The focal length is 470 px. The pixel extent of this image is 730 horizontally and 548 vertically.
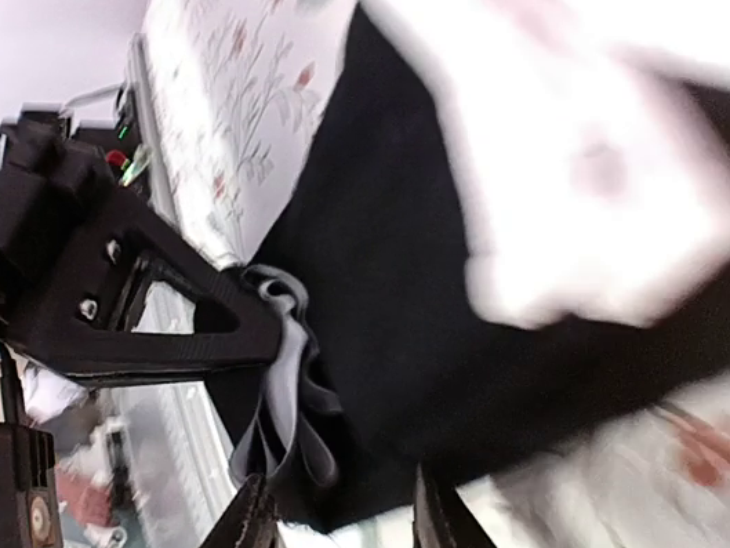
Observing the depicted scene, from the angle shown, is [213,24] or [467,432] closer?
[467,432]

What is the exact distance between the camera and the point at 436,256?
0.112 meters

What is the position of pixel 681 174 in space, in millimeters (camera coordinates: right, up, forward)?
(54, 16, 66)

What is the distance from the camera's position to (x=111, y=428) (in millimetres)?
748

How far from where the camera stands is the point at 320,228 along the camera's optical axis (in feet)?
0.478

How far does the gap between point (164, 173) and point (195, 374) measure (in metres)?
0.255

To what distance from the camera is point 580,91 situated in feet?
0.264

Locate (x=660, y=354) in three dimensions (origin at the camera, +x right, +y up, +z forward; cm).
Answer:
(5.1, -1.4, 7.0)

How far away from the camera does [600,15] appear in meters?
0.074

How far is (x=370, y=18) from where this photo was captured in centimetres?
13.0

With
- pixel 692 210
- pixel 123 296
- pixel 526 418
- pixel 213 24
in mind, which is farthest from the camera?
pixel 213 24

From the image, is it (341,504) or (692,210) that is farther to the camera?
(341,504)

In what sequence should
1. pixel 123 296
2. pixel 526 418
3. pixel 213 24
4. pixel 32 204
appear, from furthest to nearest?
pixel 213 24 > pixel 123 296 > pixel 32 204 > pixel 526 418

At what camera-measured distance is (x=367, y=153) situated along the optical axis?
0.419ft

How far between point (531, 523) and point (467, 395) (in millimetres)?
34

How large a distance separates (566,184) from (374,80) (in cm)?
6.6

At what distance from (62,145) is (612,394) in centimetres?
16.2

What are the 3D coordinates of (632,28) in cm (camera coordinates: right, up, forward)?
(5.0, 4.4, 6.9)

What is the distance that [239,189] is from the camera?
21.5cm

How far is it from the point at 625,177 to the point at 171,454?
0.406 m

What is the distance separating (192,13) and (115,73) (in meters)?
0.379

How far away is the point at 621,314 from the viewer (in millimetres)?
77

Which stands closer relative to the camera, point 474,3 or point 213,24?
point 474,3
